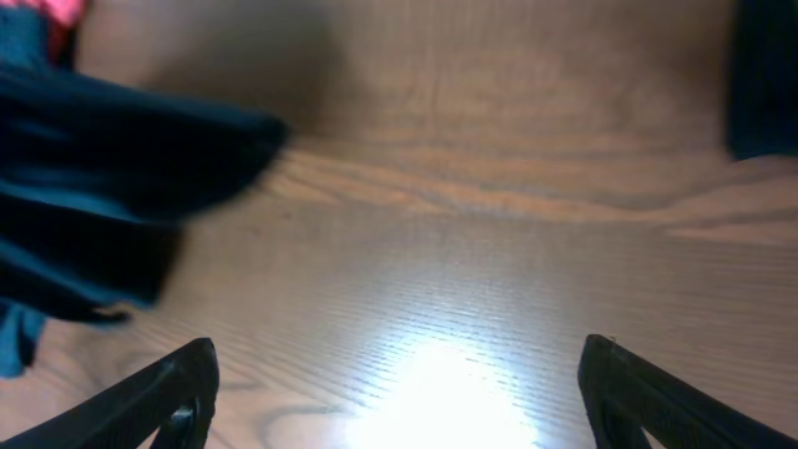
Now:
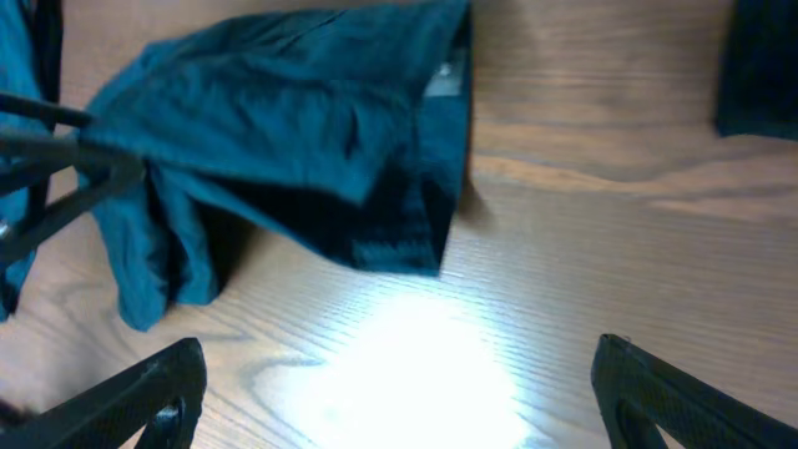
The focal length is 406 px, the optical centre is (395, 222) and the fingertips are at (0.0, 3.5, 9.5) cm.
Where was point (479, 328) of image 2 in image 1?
[496, 370]
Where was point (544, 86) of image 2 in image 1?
[544, 118]
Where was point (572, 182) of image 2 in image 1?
[583, 213]
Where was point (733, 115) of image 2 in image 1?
[748, 136]
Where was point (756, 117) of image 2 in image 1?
[771, 139]
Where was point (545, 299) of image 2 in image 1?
[562, 337]
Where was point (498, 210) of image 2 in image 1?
[506, 245]
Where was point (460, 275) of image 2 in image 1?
[473, 314]
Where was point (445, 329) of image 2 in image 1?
[461, 372]
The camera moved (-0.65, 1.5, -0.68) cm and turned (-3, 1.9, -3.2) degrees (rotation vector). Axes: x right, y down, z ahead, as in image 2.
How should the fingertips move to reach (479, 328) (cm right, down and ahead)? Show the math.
Match in image 1: (496, 370)
Lens distortion: small
Without the rotation = (496, 370) rotated by (3, -1.9, 3.2) degrees = (473, 350)
Shift in y = 350 - 328 = 22 px
Pixels from centre = 350 - 222 = 128 px
Depth = (focal length * move down - pixels from centre * move ahead) / shift = (406 * 1.5 - 128 * (-0.68)) / 22 = (609 - (-87.04)) / 22 = 696.04 / 22 = 31.6 cm
Right of the camera = (x - centre x) * depth / focal length = (479 - 395) * 31.6 / 406 = 6.5 cm
Down from the camera = (y - centre y) * depth / focal length = (328 - 222) * 31.6 / 406 = 8.3 cm
From the fingertips = (right, down, depth) - fingertips = (6.5, 8.3, 31.6) - (0.0, 3.5, 9.5) = (6.5, 4.8, 22.1) cm
Between the fingers? no
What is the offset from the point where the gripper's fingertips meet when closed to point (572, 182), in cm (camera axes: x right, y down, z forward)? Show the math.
Match in image 1: (583, 213)
Lens distortion: small
Without the rotation = (583, 213) rotated by (3, -1.9, 3.2) degrees = (568, 202)
Shift in y = 202 - 182 = 20 px
Pixels from centre = 202 - 222 = -20 px
Depth = (focal length * move down - pixels from centre * move ahead) / shift = (406 * 1.5 - (-20) * (-0.68)) / 20 = (609 - 13.6) / 20 = 595.4 / 20 = 29.8 cm
Right of the camera = (x - centre x) * depth / focal length = (572 - 395) * 29.8 / 406 = 13.0 cm
Down from the camera = (y - centre y) * depth / focal length = (182 - 222) * 29.8 / 406 = -2.9 cm
From the fingertips = (right, down, depth) - fingertips = (13.0, -2.9, 29.8) - (0.0, 3.5, 9.5) = (13.0, -6.4, 20.3) cm
Between the fingers? no
